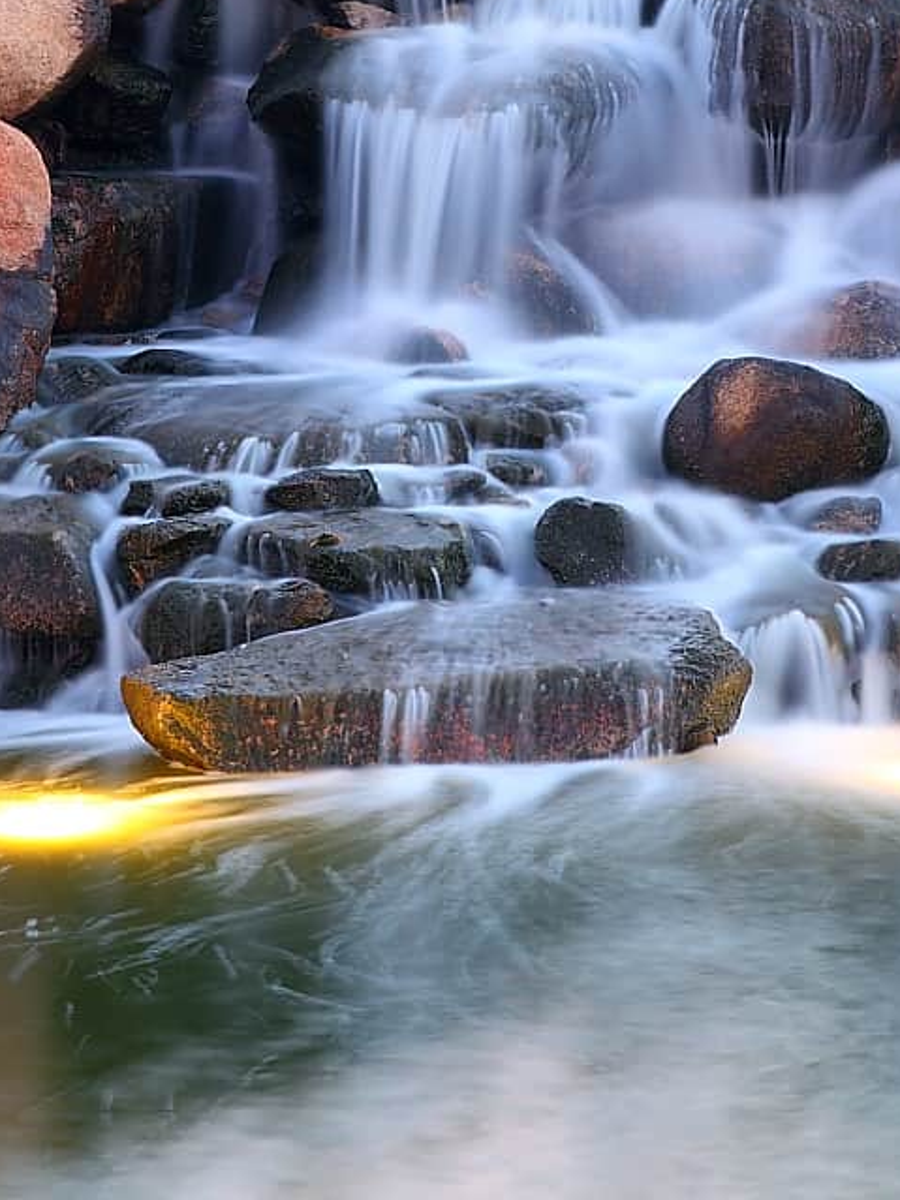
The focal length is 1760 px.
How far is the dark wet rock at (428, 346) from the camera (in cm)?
839.1
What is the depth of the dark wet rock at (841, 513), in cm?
682.8
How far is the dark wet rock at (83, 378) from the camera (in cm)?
779.3
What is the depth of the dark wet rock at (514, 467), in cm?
707.0
